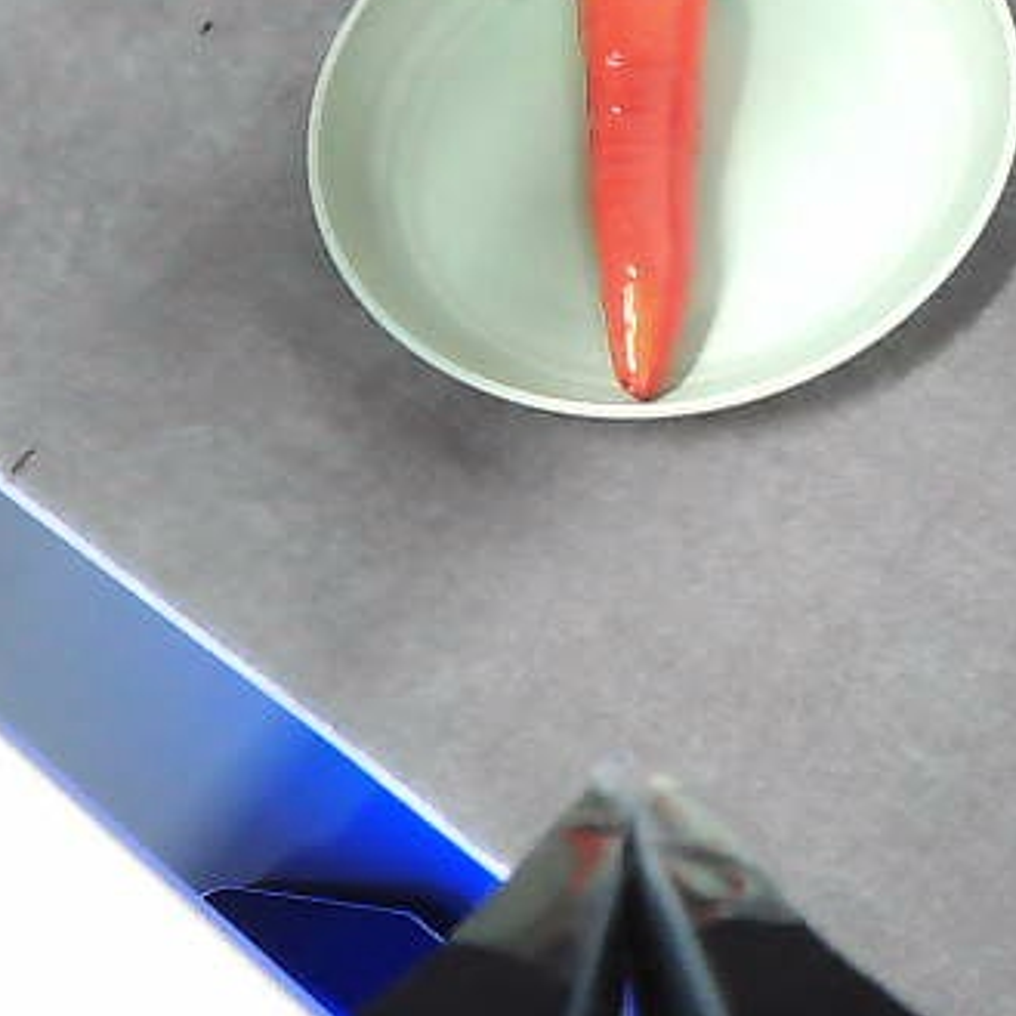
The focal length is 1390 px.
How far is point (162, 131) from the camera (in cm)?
43.8
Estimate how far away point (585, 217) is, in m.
0.404
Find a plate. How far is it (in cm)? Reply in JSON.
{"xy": [860, 41], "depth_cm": 40.7}
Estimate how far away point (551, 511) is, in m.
0.372
